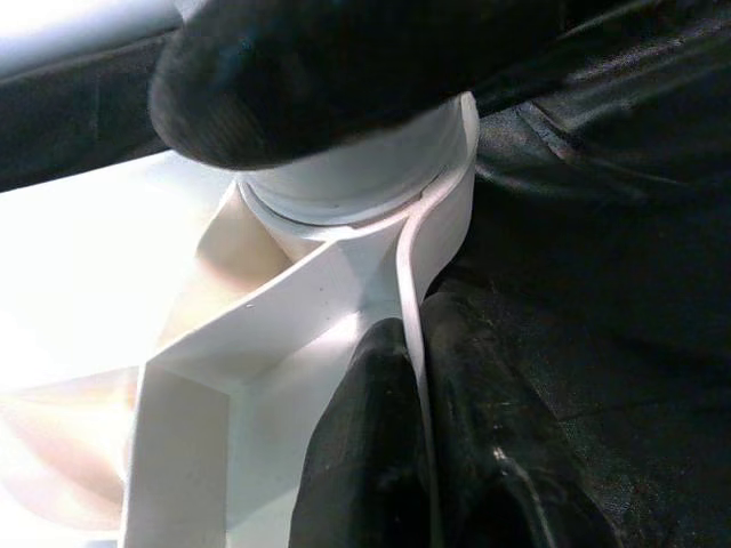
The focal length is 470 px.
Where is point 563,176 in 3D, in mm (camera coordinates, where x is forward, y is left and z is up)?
(125, -52, 26)

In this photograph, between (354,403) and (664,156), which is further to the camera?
(664,156)

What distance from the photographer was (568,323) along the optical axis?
0.356 feet

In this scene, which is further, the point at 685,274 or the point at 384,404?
the point at 685,274

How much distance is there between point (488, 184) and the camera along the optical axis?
0.123m

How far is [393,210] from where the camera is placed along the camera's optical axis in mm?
106

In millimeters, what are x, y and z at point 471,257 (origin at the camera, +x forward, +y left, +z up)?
(118, -26, 4)

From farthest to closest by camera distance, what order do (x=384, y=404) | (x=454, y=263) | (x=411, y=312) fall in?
1. (x=454, y=263)
2. (x=411, y=312)
3. (x=384, y=404)

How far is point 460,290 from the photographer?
0.400 ft

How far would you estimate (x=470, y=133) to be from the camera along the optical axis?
11.5cm

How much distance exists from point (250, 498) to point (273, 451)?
0.045ft

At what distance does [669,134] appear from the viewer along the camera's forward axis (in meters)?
0.124

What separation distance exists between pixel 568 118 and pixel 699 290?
5.8 centimetres

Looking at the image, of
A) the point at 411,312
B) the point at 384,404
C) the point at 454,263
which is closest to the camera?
the point at 384,404

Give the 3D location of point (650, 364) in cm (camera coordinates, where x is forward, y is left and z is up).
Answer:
(10.1, -6.1, -2.0)

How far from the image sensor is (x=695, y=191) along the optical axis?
0.117 meters

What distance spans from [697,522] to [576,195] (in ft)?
0.250

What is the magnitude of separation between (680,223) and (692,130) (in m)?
0.029

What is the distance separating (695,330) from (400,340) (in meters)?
0.072

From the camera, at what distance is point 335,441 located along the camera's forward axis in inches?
2.44

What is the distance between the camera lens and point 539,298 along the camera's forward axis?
11.2cm

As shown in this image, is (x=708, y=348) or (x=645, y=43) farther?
(x=645, y=43)
